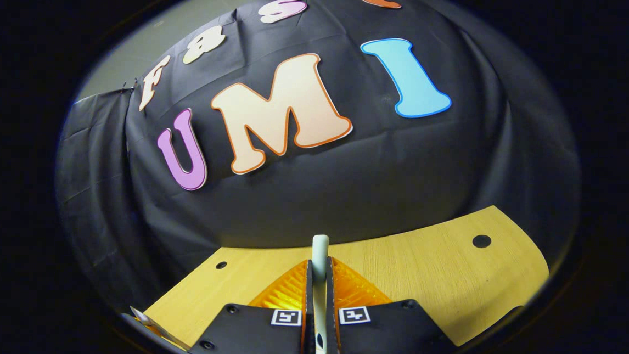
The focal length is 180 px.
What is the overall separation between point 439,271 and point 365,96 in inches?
19.09

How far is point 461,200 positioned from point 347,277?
1.652 ft

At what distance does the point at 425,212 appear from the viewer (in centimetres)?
42.3

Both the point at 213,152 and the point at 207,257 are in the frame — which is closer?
the point at 213,152

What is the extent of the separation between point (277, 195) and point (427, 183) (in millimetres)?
412

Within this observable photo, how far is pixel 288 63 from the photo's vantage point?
0.371 metres

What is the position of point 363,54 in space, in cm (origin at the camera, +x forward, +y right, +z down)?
(33.4, 12.1, -36.1)

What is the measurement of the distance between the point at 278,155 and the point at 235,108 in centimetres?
20.2

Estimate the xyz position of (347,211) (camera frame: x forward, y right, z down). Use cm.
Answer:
(46.6, 8.9, 10.6)

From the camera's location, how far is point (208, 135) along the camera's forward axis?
18.20 inches

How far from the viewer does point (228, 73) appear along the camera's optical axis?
1.337ft

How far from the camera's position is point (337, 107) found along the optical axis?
0.386 m

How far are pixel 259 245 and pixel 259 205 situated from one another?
198 millimetres

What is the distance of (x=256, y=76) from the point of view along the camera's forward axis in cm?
39.5

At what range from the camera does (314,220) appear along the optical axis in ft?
1.625

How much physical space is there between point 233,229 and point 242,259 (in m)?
0.129

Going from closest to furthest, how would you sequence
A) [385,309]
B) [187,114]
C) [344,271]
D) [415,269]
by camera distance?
[385,309] < [344,271] < [415,269] < [187,114]

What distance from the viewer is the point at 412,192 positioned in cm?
41.3

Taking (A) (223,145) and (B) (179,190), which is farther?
(B) (179,190)

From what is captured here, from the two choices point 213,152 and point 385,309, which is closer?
point 385,309

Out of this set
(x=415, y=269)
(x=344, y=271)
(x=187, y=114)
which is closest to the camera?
(x=344, y=271)

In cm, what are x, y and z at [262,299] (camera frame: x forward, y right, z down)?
(7.3, -3.0, 7.7)

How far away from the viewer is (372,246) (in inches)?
17.37
